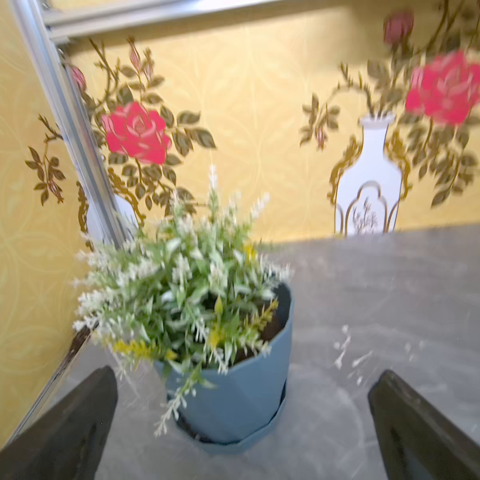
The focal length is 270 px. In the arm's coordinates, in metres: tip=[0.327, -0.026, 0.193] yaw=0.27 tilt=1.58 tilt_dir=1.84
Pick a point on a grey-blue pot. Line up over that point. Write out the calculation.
Grey-blue pot: pixel (229, 415)
Where the gripper would land: below the picture
Offset right in the picture: about -0.024 m
Offset up in the picture: about 0.066 m
Picture right, in the arm's axes = (cos(yaw), sin(yaw)) = (cos(0.27), sin(0.27)) = (0.964, 0.267)
Picture up, in the arm's axes = (-sin(yaw), cos(yaw)) = (-0.267, 0.964)
Move = offset right * picture right + offset up * picture up = -0.024 * (0.964, 0.267) + 0.066 * (-0.267, 0.964) = (-0.041, 0.057) m
Goal = tip + move = (0.327, -0.026) + (-0.041, 0.057) = (0.286, 0.031) m
Distance to move = sqrt((-0.041)^2 + 0.057^2) = 0.070 m
Lined up to begin with (within 0.02 m)? 0.070 >= 0.02, so no
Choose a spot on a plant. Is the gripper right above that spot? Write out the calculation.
Plant: pixel (179, 305)
Where the gripper would land: below the picture
Offset right in the picture: about -0.046 m
Offset up in the picture: about 0.083 m
Picture right, in the arm's axes = (cos(yaw), sin(yaw)) = (cos(0.27), sin(0.27)) = (0.964, 0.267)
Picture up, in the arm's axes = (-sin(yaw), cos(yaw)) = (-0.267, 0.964)
Move = offset right * picture right + offset up * picture up = -0.046 * (0.964, 0.267) + 0.083 * (-0.267, 0.964) = (-0.067, 0.068) m
Goal = tip + move = (0.327, -0.026) + (-0.067, 0.068) = (0.260, 0.042) m
Distance to move = sqrt((-0.067)^2 + 0.068^2) = 0.095 m
Lined up (within 0.02 m)? 0.095 >= 0.02, so no
